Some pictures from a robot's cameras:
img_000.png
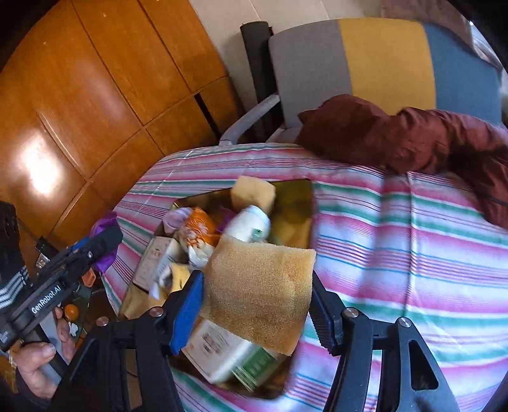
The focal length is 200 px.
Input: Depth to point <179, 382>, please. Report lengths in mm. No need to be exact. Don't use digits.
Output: one hundred eighty-six millimetres
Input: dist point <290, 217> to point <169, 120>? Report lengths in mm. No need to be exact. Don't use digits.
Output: nine hundred eighty millimetres
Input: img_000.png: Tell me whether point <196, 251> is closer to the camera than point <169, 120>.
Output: yep
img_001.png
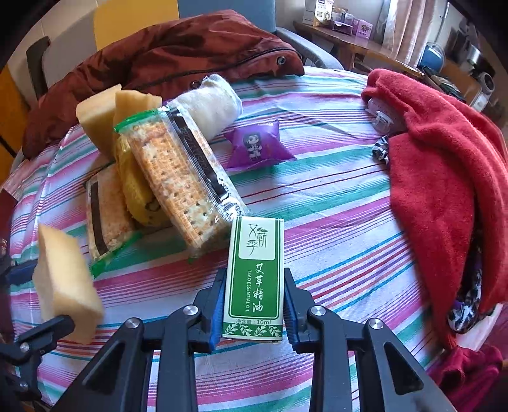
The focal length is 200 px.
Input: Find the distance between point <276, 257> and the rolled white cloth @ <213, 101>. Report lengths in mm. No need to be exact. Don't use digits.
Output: one hundred fifty-two millimetres
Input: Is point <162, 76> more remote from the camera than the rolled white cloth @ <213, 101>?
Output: yep
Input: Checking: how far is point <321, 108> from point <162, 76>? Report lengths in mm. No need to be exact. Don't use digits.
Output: two hundred thirty millimetres
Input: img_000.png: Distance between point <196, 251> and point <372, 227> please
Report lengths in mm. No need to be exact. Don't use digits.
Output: two hundred fifty-eight millimetres
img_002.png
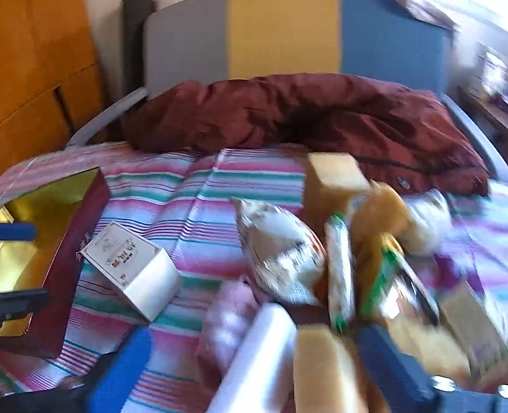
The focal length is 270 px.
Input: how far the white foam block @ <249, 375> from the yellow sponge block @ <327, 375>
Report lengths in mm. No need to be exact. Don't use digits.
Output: forty-seven millimetres
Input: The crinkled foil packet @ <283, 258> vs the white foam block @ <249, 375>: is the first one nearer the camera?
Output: nope
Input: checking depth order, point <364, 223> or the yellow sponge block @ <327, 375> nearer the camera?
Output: the yellow sponge block @ <327, 375>
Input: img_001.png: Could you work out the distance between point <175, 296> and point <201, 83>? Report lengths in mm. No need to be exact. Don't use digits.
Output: two hundred one millimetres
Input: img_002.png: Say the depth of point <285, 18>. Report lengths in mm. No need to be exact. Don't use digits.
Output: seven hundred forty-eight millimetres
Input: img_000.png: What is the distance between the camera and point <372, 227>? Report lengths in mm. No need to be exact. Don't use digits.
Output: two hundred forty-five millimetres
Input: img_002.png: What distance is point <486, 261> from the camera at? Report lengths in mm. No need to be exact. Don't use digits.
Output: two hundred forty-two millimetres
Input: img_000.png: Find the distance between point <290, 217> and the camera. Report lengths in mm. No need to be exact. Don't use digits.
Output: three hundred four millimetres
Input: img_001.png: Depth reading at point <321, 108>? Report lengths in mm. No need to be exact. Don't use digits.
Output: two hundred seventeen millimetres
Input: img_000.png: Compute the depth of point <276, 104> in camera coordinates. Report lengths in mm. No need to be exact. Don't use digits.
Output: nine hundred five millimetres
